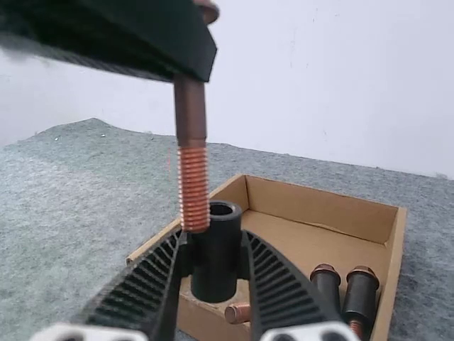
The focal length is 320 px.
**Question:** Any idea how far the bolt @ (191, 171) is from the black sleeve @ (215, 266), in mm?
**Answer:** roughly 36 mm

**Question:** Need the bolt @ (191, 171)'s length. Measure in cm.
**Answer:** roughly 4.7 cm

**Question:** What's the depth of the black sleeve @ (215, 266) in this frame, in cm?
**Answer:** roughly 10.9 cm

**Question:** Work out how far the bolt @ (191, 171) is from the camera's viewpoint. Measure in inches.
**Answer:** roughly 3.8 in

